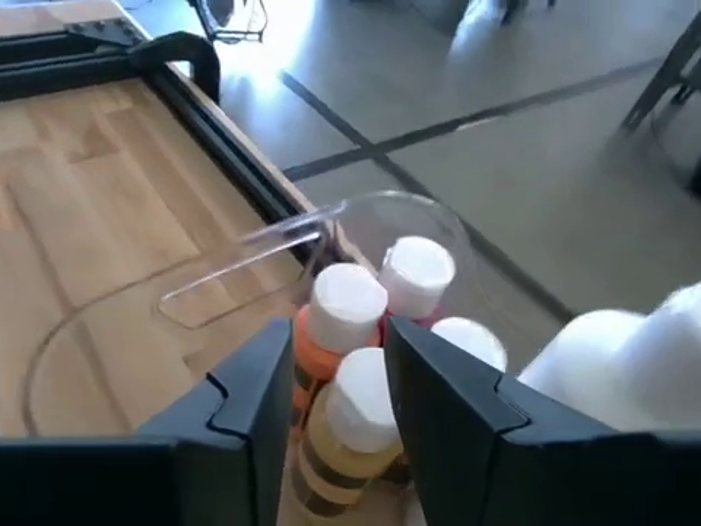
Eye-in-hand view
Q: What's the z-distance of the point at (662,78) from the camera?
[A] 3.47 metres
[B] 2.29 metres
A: [B]
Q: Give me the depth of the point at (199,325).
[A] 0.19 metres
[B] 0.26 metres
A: [B]
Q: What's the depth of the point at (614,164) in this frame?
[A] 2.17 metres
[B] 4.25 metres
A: [A]
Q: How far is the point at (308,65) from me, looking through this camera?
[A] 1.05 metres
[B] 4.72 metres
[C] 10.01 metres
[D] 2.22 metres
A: [D]
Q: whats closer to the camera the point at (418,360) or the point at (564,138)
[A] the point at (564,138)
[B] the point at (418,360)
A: [B]
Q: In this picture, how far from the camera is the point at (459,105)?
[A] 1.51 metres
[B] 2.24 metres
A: [B]
